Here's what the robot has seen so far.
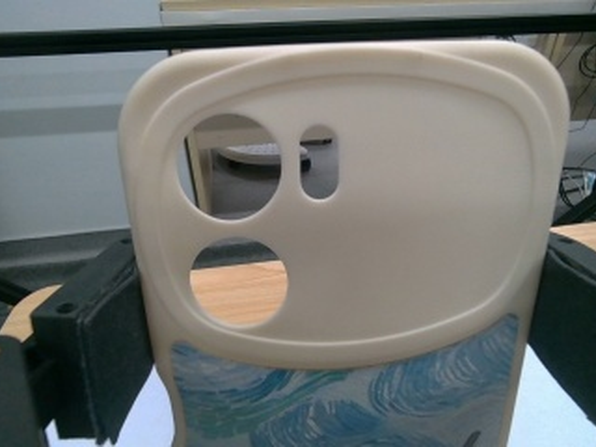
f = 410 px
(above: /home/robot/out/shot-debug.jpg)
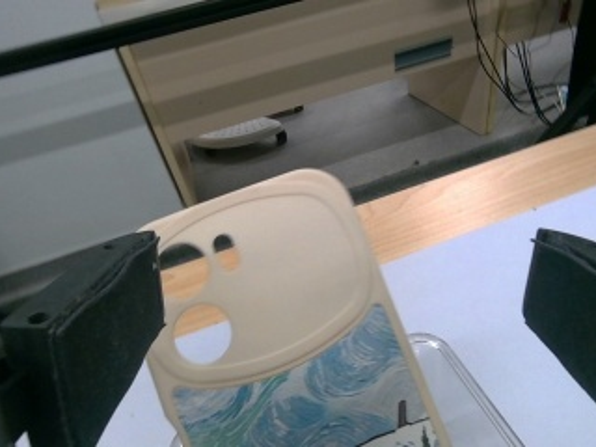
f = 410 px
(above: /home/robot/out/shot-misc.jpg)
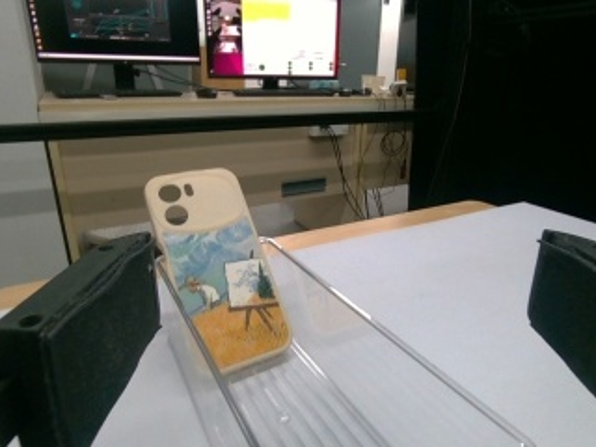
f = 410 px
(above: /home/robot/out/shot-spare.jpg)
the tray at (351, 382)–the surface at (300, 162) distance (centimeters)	147
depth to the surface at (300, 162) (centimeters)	170
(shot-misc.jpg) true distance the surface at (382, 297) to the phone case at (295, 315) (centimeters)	3
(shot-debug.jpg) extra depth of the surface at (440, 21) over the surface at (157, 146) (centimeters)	80
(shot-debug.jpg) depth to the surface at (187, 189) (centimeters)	135
